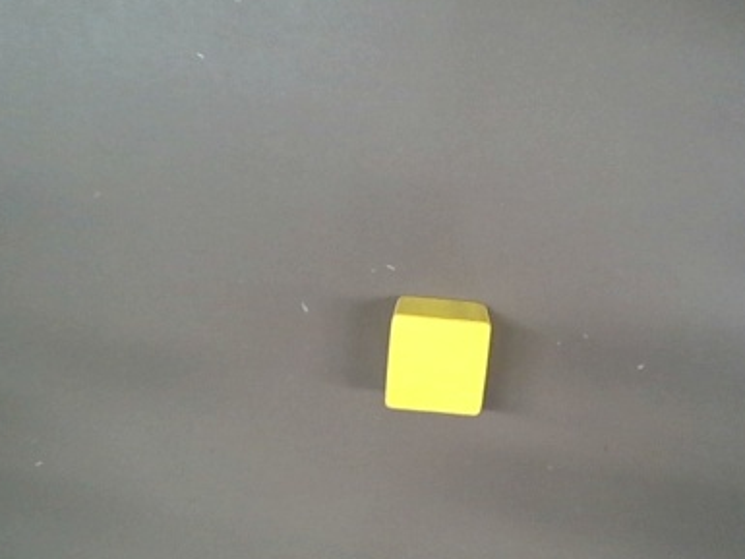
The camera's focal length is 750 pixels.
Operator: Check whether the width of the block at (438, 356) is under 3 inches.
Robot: yes
